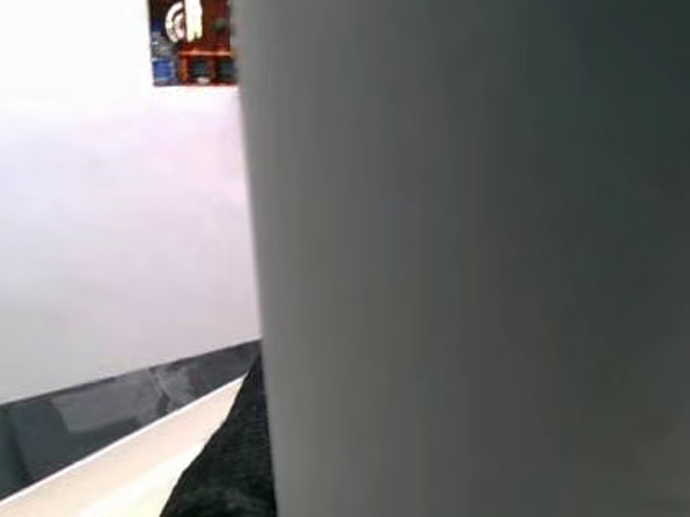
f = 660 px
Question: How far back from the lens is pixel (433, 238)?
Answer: 0.052 meters

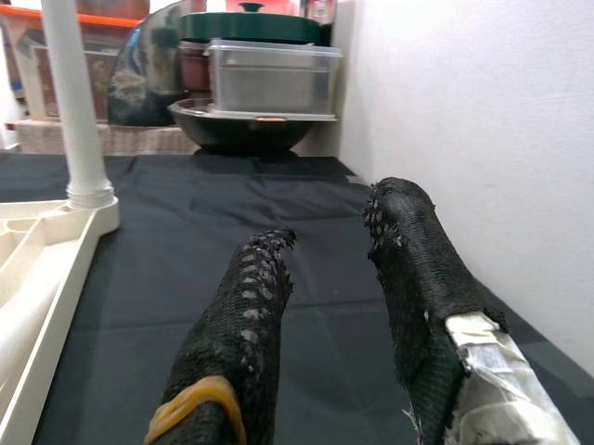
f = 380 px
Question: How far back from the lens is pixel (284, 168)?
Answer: 0.858 meters

